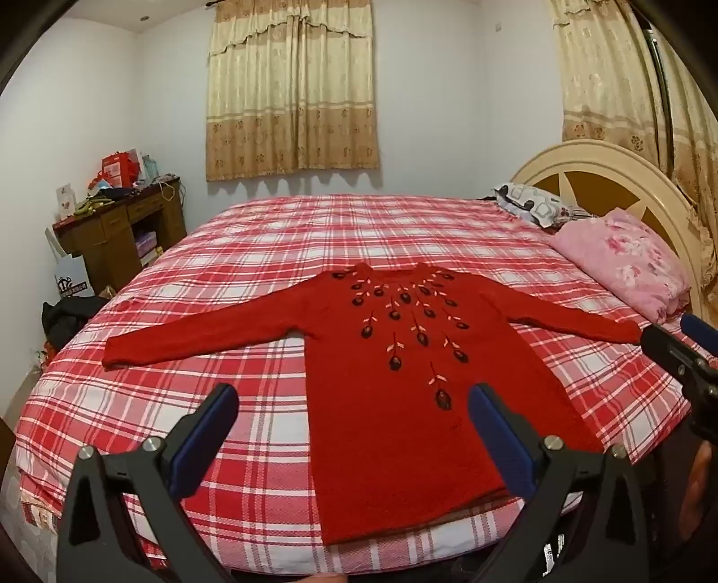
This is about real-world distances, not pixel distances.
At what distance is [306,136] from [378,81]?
0.77 meters

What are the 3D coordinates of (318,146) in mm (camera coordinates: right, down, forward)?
(-260, -1272, 1930)

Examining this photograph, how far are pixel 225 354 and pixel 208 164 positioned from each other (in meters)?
2.23

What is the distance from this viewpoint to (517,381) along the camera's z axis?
0.31 meters

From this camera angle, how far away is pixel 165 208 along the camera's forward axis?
1.77 metres

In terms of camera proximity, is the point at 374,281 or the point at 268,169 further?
the point at 268,169

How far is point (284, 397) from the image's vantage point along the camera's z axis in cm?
30.6

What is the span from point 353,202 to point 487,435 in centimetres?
127.2

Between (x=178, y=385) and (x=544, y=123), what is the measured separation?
2085 millimetres

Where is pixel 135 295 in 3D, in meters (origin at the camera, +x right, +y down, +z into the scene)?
(-0.484, -0.024, 0.479)

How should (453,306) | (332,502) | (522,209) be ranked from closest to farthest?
(332,502)
(453,306)
(522,209)

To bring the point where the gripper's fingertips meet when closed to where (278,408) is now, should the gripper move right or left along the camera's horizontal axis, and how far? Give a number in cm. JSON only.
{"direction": "left", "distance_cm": 8.3}

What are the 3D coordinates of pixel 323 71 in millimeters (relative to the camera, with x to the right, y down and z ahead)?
(-223, -1860, 1592)

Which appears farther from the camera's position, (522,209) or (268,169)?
(268,169)

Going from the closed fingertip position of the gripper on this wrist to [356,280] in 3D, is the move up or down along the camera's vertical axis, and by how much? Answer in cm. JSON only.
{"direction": "up", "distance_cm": 8.5}

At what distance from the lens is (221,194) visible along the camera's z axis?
81.94 inches

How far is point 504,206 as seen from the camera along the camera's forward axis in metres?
1.28

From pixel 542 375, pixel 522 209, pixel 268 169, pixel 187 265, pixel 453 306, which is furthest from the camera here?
pixel 268 169

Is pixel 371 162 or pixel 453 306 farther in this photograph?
pixel 371 162

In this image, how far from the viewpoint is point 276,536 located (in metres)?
0.17

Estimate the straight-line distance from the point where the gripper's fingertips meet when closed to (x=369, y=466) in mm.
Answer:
157

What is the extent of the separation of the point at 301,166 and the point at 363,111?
0.68 meters

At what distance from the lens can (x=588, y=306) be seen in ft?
1.53

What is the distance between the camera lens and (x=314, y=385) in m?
0.32

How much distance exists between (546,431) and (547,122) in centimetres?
183.8

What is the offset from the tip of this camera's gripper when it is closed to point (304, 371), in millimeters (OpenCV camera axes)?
(-60, 49, 213)

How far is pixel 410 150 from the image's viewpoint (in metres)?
2.01
